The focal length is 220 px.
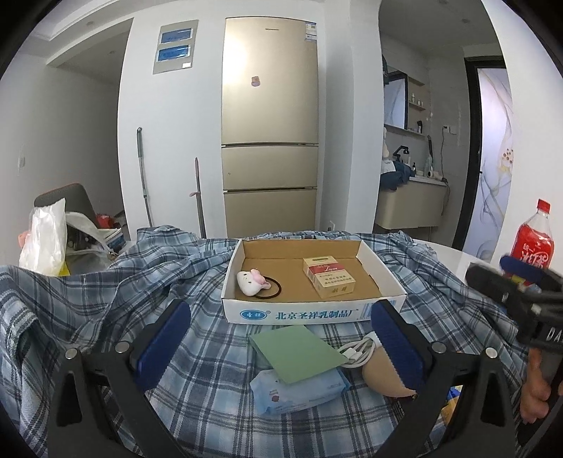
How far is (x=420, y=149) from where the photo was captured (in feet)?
5.716

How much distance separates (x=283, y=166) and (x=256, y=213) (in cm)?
30.4

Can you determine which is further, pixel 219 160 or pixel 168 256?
pixel 219 160

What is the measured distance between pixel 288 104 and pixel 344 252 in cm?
93.6

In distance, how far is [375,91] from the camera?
42.81 inches

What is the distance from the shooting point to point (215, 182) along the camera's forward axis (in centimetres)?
157.0

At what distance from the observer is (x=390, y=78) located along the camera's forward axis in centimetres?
148.9

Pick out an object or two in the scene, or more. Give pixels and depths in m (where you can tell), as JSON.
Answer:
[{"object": "small pink-and-white plush toy", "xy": [250, 282], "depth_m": 0.304}, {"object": "shallow cardboard box", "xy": [312, 314], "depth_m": 0.248}, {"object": "plastic bag", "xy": [44, 240]}, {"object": "blue plaid shirt", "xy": [105, 309]}, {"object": "green card", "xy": [299, 352], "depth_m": 0.197}, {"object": "cigarette pack", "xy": [326, 276], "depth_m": 0.325}]

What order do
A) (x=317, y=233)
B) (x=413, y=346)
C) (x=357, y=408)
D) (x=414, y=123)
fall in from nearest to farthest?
(x=413, y=346), (x=357, y=408), (x=317, y=233), (x=414, y=123)

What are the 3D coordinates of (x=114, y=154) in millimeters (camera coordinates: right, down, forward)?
(-2724, -1347, 2545)

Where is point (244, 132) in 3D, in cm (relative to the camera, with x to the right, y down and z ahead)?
(-19.5, -54.5, 101.5)

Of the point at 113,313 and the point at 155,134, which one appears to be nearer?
the point at 113,313

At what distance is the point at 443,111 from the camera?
1424 millimetres

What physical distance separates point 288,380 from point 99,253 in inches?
16.38

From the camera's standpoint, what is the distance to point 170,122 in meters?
1.310

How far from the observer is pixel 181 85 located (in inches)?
47.44

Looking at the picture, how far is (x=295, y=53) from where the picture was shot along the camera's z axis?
867 mm

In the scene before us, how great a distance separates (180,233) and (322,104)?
5.190 feet
